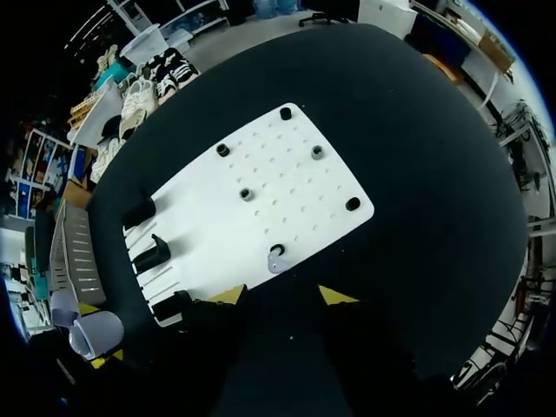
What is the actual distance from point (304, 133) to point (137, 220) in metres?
0.225

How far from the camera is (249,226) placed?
6.90 inches

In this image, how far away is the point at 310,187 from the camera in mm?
173

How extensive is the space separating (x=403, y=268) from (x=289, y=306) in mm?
125

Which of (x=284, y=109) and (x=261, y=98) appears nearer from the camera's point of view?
(x=284, y=109)

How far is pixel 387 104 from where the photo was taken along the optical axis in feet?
0.591

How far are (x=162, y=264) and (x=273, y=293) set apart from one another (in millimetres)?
140

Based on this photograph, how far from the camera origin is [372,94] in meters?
0.185

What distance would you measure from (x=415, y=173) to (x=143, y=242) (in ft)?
1.147

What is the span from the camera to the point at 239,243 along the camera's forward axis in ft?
0.573

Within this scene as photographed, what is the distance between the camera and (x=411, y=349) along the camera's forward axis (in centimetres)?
13.9

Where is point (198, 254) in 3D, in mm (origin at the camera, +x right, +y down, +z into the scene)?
(-89, 38, 179)

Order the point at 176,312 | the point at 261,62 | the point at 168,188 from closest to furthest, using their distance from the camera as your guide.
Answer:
the point at 176,312 < the point at 168,188 < the point at 261,62

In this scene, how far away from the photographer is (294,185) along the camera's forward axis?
17.5 cm

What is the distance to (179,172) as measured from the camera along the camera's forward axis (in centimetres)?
19.6

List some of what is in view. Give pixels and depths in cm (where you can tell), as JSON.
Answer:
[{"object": "board", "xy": [260, 203], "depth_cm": 17.7}, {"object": "held case", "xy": [95, 335]}]

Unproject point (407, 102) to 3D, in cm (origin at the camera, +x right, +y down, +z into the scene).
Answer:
(18.1, -16.7, 17.7)
